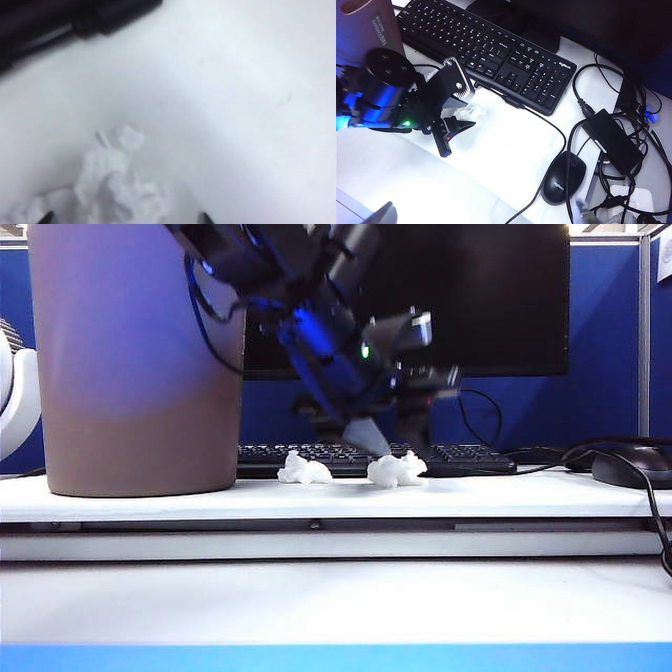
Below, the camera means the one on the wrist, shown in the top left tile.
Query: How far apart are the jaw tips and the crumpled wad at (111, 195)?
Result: About 0.6 in
